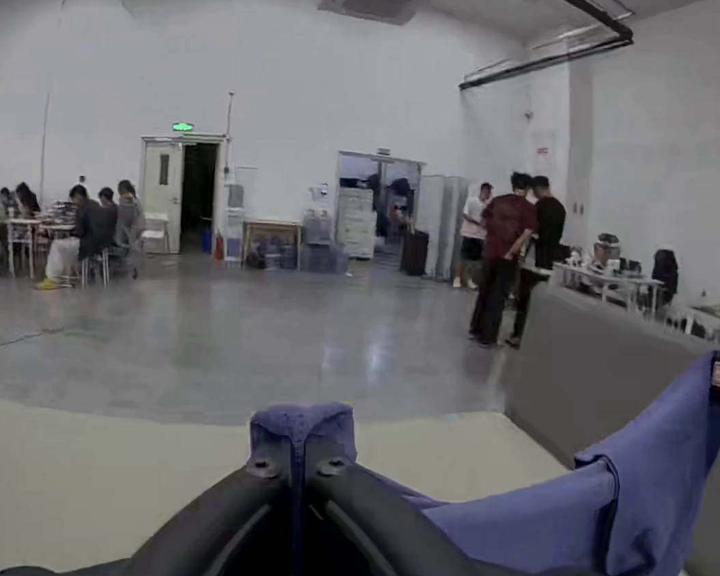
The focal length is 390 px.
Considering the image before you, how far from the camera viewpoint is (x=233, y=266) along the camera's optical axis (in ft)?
19.500

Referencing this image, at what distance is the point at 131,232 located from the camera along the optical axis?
439.0 centimetres

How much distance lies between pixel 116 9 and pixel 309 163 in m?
4.692

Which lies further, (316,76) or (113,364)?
(316,76)

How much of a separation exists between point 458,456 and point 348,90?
6.814 meters

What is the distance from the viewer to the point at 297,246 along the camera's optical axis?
636.1cm

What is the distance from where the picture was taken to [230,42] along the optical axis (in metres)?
5.665

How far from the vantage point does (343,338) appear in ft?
11.710

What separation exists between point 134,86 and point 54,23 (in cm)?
226.6

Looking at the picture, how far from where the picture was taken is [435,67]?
6.924 m

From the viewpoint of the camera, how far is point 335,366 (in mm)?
2962

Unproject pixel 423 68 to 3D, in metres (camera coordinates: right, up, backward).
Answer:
(1.387, 4.260, -6.859)

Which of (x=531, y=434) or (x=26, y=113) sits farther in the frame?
(x=26, y=113)

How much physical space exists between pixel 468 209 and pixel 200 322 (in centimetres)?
463.2

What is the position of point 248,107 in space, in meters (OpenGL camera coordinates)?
(-1.845, 3.137, -6.077)

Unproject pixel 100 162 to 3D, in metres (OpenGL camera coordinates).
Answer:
(-4.397, 2.177, -5.450)

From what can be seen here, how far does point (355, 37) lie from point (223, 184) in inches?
146.97

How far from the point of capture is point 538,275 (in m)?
3.536

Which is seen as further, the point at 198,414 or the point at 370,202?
the point at 370,202

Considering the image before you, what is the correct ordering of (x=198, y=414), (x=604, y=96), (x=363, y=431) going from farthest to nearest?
(x=604, y=96)
(x=198, y=414)
(x=363, y=431)

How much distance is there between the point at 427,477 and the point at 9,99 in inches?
327.16

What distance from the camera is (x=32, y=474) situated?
2.173 ft

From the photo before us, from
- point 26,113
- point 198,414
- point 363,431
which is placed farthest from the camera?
point 26,113
